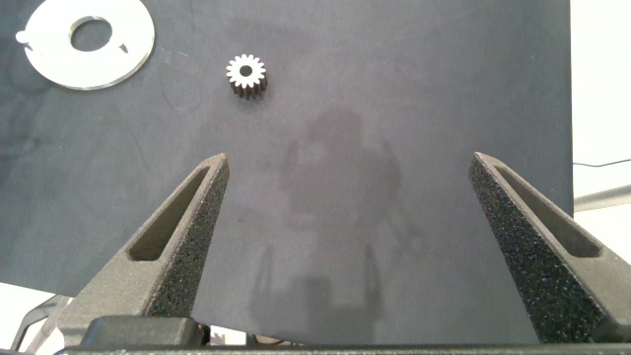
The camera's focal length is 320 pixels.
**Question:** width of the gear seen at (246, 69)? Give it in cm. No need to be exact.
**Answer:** It's about 4 cm across.

